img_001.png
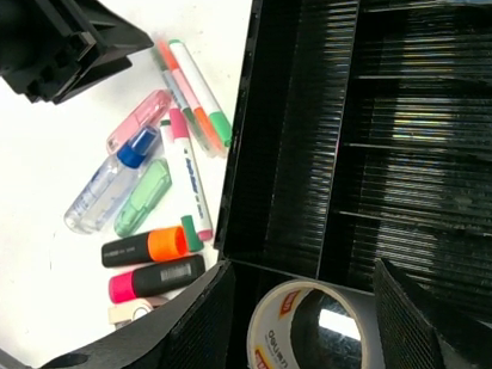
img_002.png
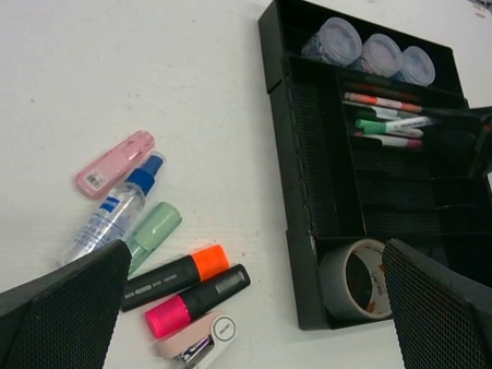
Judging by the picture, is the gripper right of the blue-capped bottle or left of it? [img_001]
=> right
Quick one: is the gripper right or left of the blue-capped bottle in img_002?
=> right
